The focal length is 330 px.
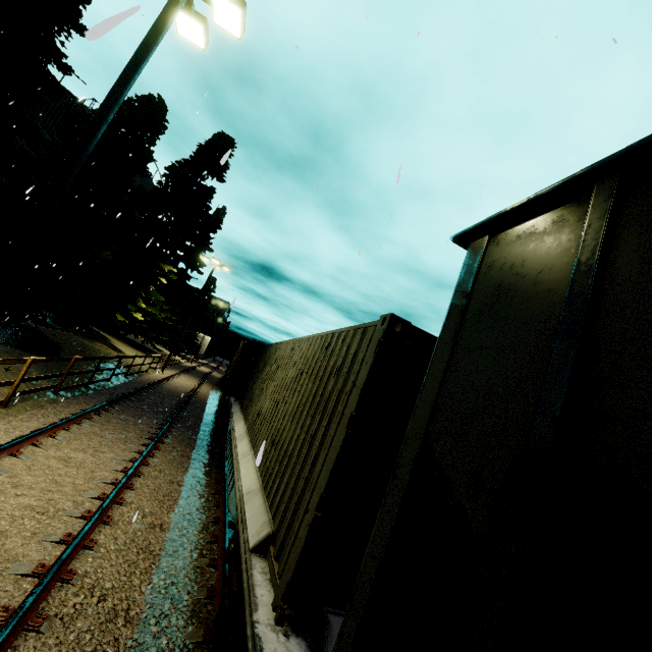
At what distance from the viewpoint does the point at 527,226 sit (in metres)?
1.50

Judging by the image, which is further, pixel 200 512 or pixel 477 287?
pixel 200 512

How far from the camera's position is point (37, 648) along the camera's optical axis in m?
3.07

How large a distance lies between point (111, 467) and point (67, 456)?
33.6 inches

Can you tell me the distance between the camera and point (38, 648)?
3.07 metres

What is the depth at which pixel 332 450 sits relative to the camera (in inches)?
114

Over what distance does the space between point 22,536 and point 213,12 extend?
391 inches

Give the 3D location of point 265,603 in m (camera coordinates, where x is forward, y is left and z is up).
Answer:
(2.68, 0.50, -2.28)

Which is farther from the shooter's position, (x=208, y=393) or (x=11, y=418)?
(x=208, y=393)

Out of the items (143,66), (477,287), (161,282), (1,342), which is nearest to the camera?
(477,287)

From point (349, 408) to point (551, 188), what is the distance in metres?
2.19

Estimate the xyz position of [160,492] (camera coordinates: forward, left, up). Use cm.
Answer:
(702, 356, -358)

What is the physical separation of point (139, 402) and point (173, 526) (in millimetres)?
8917

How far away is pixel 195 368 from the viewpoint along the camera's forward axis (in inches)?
1650

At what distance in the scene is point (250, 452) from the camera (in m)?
6.15

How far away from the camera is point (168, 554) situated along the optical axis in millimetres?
5262

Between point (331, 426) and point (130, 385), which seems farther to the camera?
point (130, 385)

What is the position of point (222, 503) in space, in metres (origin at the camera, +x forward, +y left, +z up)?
(7.38, 2.34, -4.03)

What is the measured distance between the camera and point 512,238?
1550mm

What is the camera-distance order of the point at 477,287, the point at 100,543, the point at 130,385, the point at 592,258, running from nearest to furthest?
the point at 592,258, the point at 477,287, the point at 100,543, the point at 130,385

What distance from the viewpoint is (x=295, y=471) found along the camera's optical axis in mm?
3746

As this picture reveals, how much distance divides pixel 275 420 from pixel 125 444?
5.59 meters

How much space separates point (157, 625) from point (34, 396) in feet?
28.6
